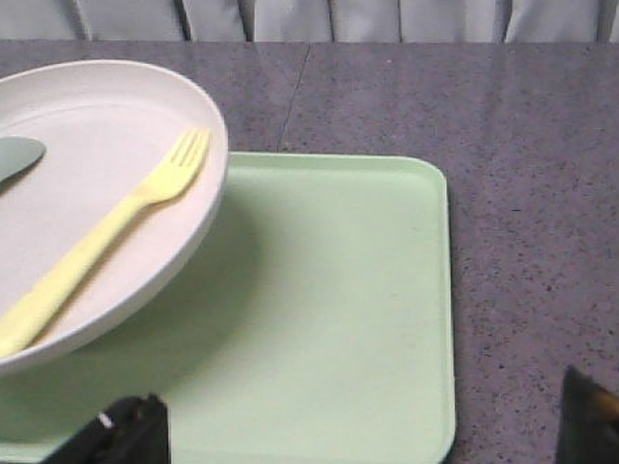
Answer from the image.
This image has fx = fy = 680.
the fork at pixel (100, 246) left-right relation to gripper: left
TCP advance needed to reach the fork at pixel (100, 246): 25.8 centimetres
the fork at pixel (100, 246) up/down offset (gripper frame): down 5.9 centimetres
